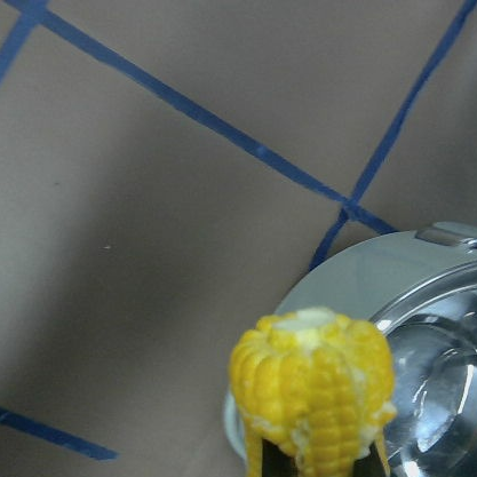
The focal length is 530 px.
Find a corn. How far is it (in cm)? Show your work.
Position in the image: (311, 374)
Endpoints: (244, 431), (382, 426)
Apparent span = sqrt((382 - 244)**2 + (431 - 426)**2) = 138 px
True span ~ 3.6 cm
Depth = focal length * true span / apparent span = 530 * 3.6 / 138 = 13.8 cm
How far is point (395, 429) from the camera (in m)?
0.376
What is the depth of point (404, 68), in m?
0.385
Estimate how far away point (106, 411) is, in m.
0.365
